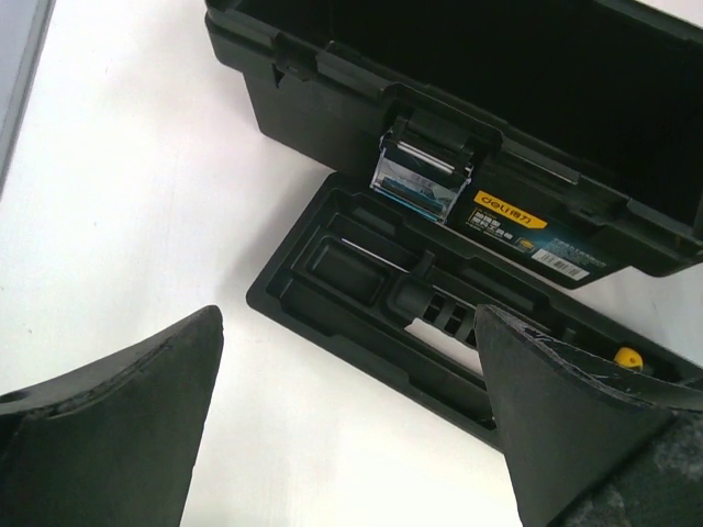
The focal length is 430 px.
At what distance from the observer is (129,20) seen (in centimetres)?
45.2

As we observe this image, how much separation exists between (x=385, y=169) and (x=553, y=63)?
17.0cm

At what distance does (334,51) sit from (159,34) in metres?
0.187

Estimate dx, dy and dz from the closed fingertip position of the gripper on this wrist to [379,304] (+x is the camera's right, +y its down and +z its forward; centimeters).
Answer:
(2.2, 1.3, 18.6)

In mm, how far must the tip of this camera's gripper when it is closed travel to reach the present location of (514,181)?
171

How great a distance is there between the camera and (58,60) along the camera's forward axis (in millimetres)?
430

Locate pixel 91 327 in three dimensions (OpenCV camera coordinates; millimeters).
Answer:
(-215, 52, 346)

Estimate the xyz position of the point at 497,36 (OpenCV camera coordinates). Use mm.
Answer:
(119, -190, 353)

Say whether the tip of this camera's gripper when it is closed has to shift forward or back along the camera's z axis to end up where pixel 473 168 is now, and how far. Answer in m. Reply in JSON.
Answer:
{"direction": "forward", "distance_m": 0.129}

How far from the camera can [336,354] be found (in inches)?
12.71

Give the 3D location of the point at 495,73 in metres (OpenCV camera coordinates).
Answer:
(0.127, -0.172, 0.382)

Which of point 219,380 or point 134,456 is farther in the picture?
point 219,380

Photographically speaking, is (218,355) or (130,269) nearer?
(218,355)

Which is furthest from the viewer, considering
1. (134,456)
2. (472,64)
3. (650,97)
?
(472,64)

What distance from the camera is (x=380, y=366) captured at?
1.067 ft

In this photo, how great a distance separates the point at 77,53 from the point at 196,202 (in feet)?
0.720

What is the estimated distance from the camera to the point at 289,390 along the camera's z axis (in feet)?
1.110

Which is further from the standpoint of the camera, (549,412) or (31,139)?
(31,139)

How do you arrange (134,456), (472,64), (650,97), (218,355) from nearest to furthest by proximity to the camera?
(134,456) → (218,355) → (650,97) → (472,64)

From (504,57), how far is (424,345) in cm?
25.4

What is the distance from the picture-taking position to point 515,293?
35.4 cm

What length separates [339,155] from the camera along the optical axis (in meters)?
0.361

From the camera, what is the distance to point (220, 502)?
1.017 ft

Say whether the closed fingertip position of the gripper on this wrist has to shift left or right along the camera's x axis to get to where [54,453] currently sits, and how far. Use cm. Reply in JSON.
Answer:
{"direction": "left", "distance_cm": 4.4}

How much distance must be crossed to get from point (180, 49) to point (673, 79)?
1.460 feet

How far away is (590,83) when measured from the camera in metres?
0.344

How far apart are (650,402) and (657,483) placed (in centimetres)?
1.2
